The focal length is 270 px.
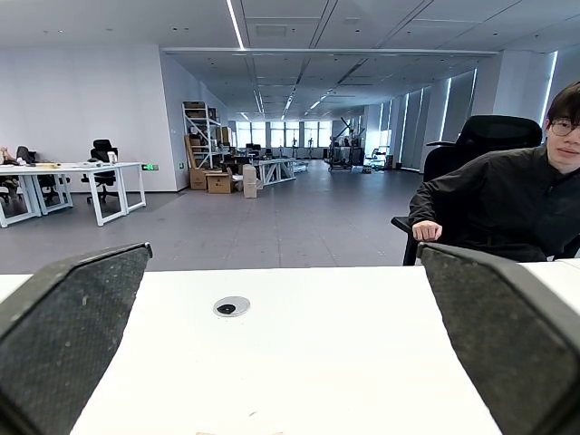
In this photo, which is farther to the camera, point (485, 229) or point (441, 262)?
point (485, 229)

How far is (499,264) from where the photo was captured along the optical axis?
0.067 metres

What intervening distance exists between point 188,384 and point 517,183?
3.746 ft

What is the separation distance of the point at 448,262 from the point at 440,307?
0.051 ft

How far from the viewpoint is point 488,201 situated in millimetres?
1000

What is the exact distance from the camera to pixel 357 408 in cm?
27.2

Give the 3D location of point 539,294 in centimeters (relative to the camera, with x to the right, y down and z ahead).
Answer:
(5.7, 1.3, 6.2)

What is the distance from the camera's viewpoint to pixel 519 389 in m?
0.063

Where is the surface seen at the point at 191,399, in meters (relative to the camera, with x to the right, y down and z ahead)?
(-0.097, 0.169, 0.285)

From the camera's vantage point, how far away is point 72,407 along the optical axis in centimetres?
6.8

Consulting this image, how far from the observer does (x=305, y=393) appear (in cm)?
28.9

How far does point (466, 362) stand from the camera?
7.7 centimetres

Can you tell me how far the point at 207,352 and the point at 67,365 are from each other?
1.008 feet

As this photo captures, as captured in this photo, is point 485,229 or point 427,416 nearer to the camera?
point 427,416

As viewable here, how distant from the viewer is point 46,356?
6.2 cm

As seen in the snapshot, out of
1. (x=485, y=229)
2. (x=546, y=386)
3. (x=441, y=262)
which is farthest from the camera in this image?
(x=485, y=229)

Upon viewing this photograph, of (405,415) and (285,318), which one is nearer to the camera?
(405,415)

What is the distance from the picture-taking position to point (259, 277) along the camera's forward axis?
20.62 inches

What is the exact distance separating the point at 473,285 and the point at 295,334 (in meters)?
0.329

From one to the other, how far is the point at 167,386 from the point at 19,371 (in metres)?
0.288

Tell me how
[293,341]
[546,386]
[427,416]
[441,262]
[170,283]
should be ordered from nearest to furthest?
[546,386] → [441,262] → [427,416] → [293,341] → [170,283]

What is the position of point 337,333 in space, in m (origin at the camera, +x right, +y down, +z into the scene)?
(0.070, 0.134, 0.376)

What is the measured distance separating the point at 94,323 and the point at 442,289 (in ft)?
0.326
